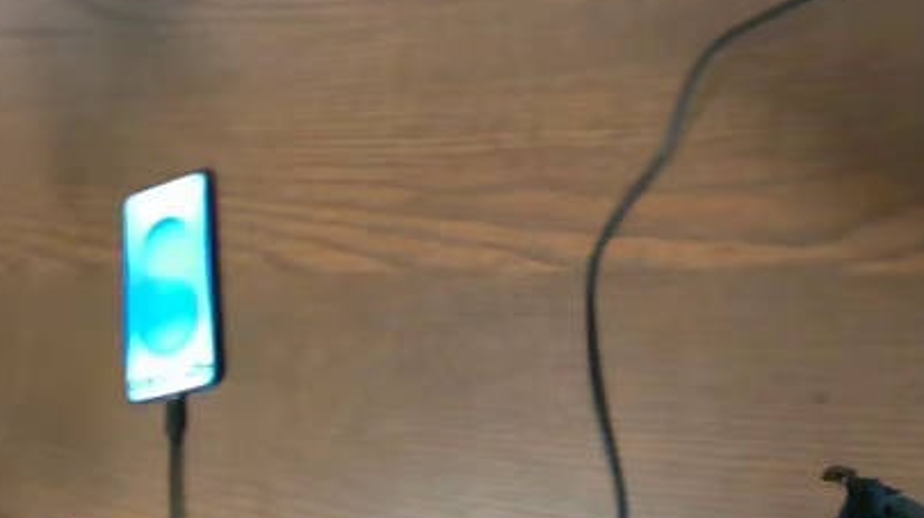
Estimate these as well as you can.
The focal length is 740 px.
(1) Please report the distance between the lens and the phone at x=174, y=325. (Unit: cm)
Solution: Somewhere near 50.6cm.
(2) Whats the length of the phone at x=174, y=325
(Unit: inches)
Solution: Around 6.1in long.
